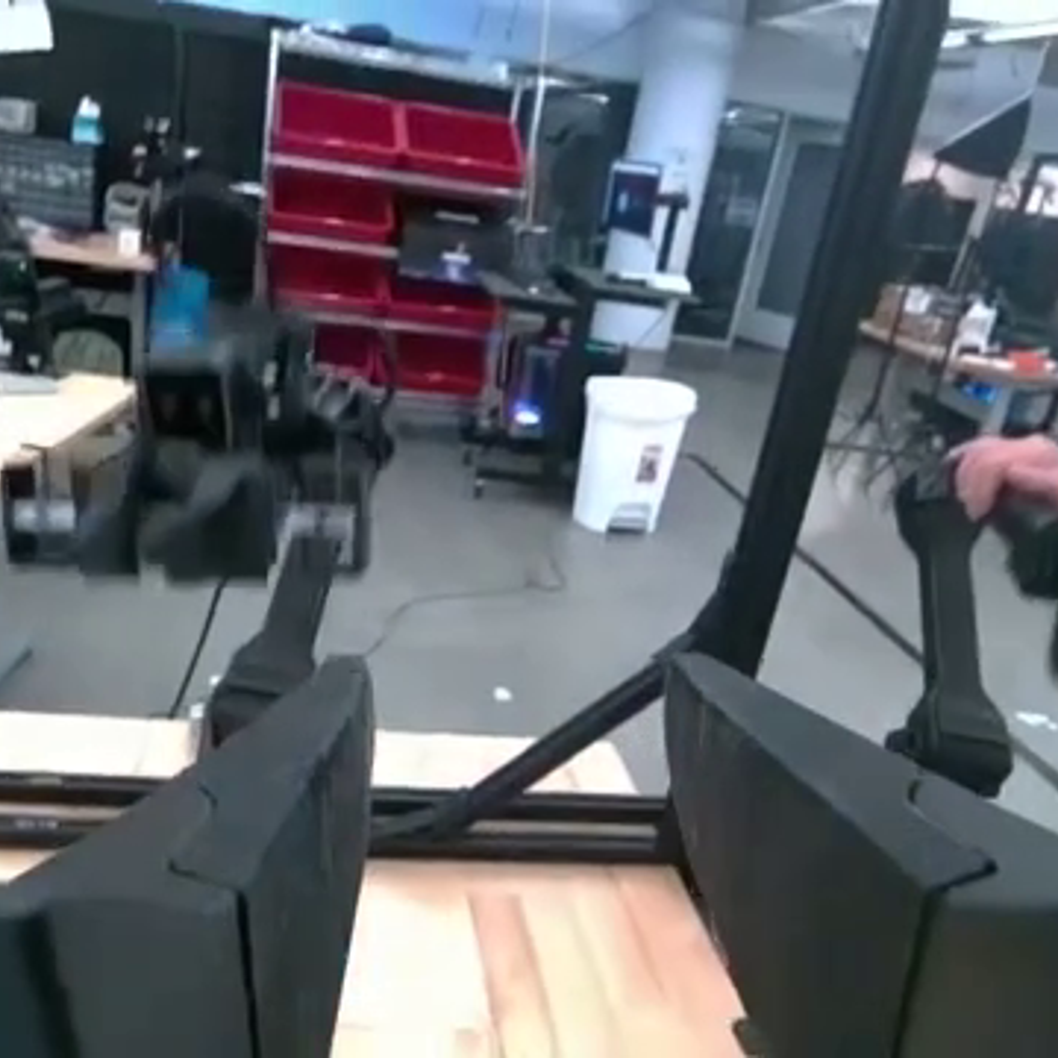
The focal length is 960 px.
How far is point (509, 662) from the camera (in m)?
2.958
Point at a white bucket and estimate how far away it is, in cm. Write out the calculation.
Position in the image: (639, 407)
Opposite edges: (625, 528), (644, 376)
Span in pixels = sqrt((644 - 625)^2 + (528 - 376)^2) = 153 px
Real span ≈ 64.1 cm
Depth = focal length * real span / span in pixels = 960 * 64.1 / 153 = 402.2 cm
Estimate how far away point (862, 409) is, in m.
5.426
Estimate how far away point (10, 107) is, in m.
4.382
